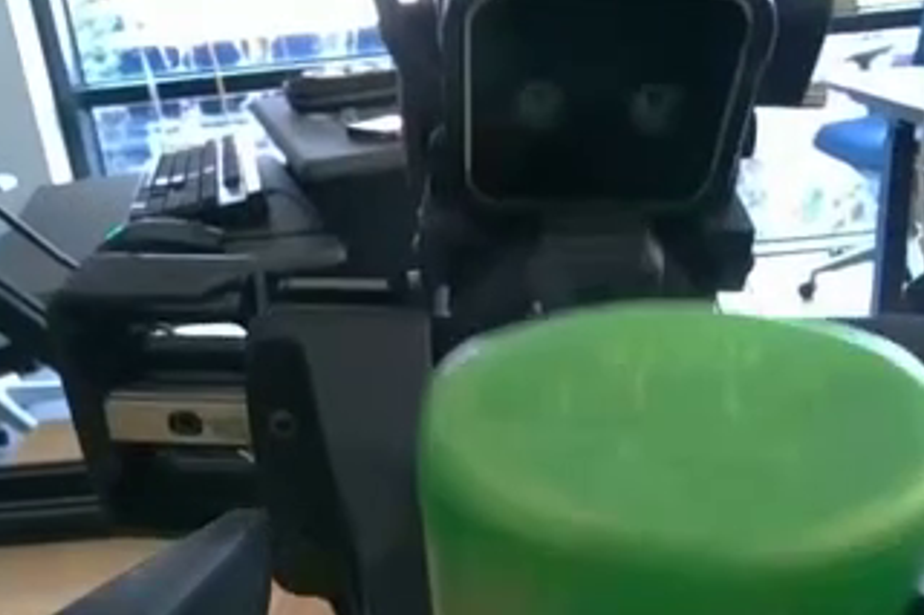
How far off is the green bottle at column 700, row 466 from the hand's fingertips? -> 5.0 cm.
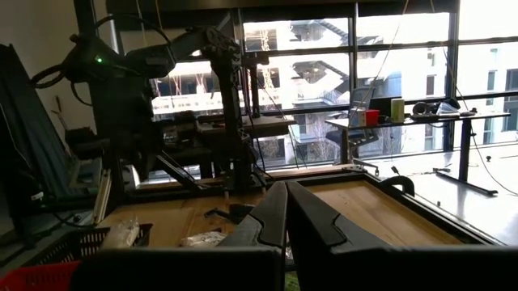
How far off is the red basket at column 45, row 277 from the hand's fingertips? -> 43.3 cm.
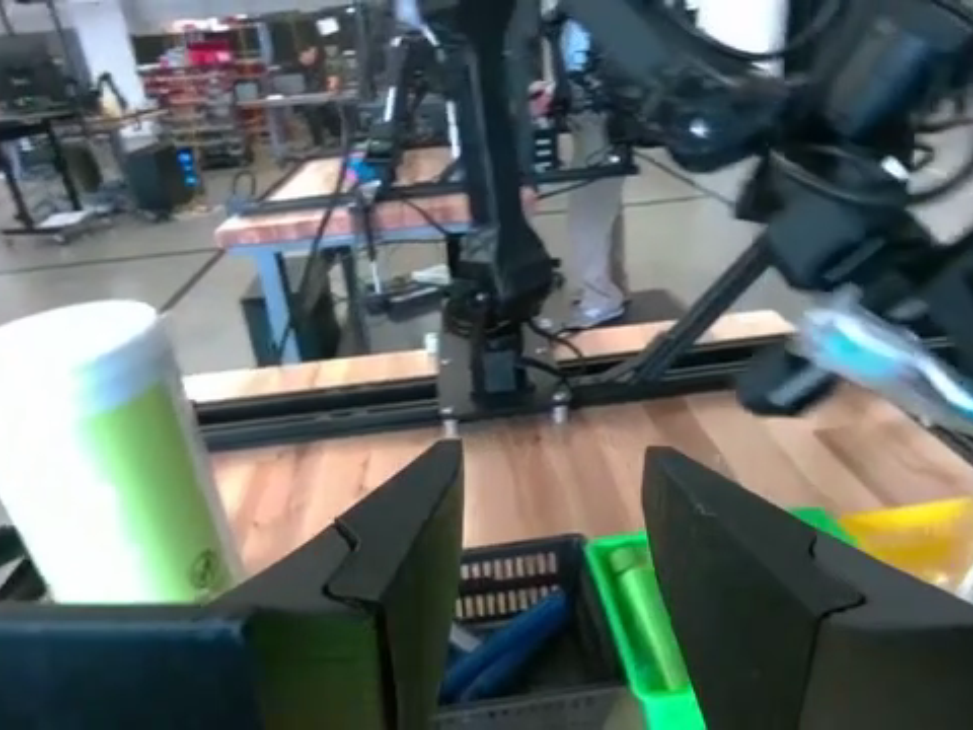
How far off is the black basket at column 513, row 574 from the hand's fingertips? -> 33.1 cm.
